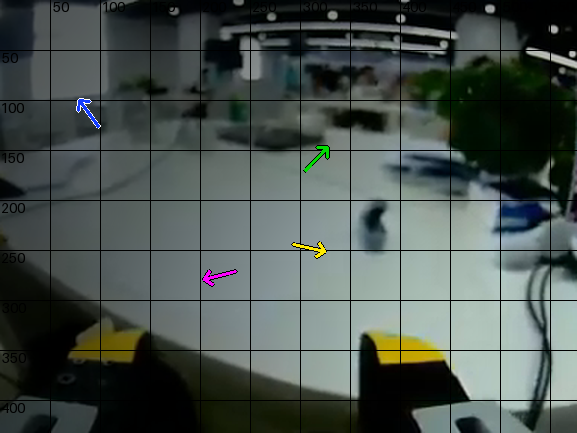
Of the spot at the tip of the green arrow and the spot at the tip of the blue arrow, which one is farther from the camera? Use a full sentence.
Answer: Of the pair the spot at the tip of the blue arrow and the spot at the tip of the green arrow, the one farther out is the spot at the tip of the blue arrow.
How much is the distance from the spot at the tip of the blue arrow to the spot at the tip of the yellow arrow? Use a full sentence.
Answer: A string stretched from the spot at the tip of the blue arrow to the spot at the tip of the yellow arrow would measure 494.1 cm.
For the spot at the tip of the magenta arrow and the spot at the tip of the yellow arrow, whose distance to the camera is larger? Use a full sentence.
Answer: Comparing how far the spot at the tip of the magenta arrow and the spot at the tip of the yellow arrow are from the camera, the farther is the spot at the tip of the yellow arrow.
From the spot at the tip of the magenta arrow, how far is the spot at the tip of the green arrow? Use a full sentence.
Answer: The distance from the spot at the tip of the magenta arrow to the spot at the tip of the green arrow is 71.9 cm.
